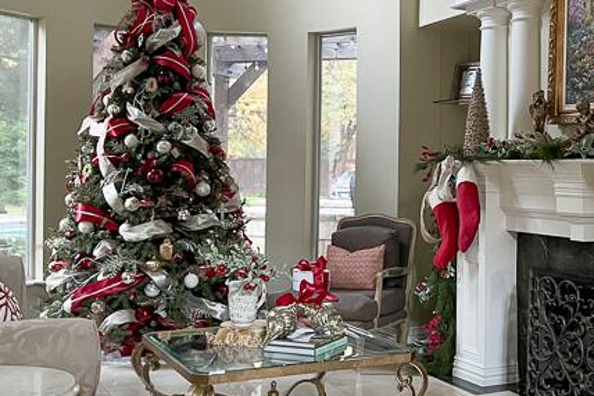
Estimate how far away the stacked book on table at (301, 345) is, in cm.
381.4
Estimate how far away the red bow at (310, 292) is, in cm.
422.7
